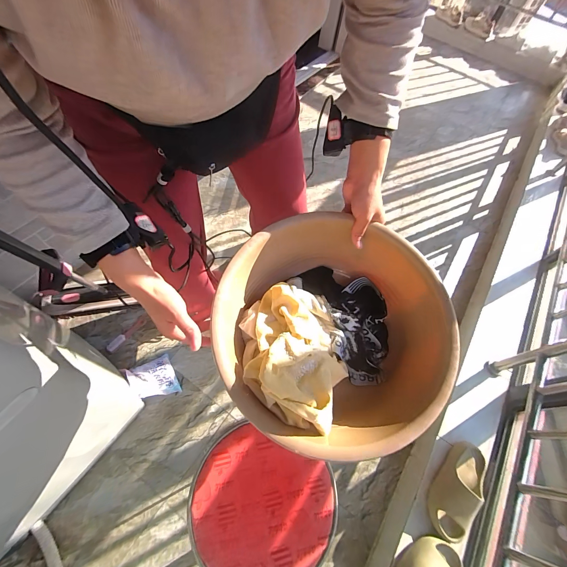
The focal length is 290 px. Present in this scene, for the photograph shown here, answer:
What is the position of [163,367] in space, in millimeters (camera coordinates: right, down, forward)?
(-425, 297, 1016)

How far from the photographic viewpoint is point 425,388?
0.484 m

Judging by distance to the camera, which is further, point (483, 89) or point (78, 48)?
point (483, 89)

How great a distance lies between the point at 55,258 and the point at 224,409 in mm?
716

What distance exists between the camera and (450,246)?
4.814 ft

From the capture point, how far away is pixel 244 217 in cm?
144.9

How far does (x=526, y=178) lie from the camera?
65.97 inches

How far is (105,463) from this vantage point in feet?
2.922

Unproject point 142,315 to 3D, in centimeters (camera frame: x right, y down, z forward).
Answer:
(-55.5, 12.7, 112.9)

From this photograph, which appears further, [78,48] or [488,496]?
[488,496]

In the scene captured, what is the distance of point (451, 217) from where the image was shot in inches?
62.82

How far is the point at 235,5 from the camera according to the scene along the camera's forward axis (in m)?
0.179

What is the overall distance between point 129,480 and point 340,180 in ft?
5.179

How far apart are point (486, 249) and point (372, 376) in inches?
52.68

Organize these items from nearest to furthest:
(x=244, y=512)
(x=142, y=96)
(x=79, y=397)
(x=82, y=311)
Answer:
(x=142, y=96) < (x=244, y=512) < (x=79, y=397) < (x=82, y=311)

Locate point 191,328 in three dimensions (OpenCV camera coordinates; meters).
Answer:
(-0.120, 0.059, 0.377)

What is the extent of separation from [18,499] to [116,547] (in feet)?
1.105

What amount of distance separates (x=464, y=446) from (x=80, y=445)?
3.562 feet

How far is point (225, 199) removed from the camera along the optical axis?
1473 mm

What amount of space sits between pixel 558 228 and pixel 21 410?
201.9 centimetres

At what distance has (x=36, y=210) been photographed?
32.3 cm

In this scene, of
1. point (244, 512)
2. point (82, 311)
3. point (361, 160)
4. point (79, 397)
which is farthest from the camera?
point (82, 311)
